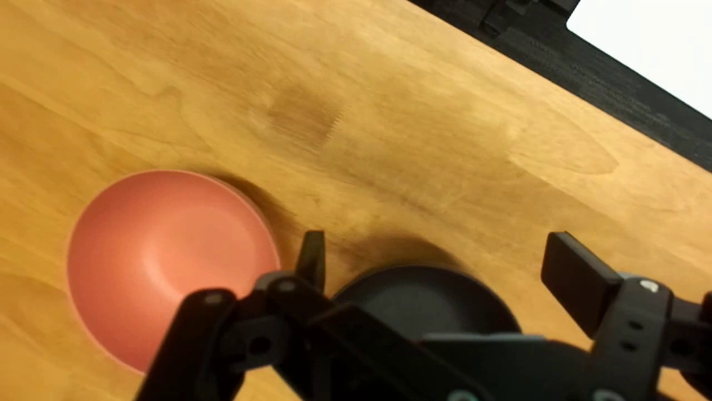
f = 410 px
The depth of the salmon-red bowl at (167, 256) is 37 cm.
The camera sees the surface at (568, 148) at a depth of 35 cm.
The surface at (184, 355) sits 9 cm from the camera.
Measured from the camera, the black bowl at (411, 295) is 37 cm away.
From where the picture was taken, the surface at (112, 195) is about 33 cm away.
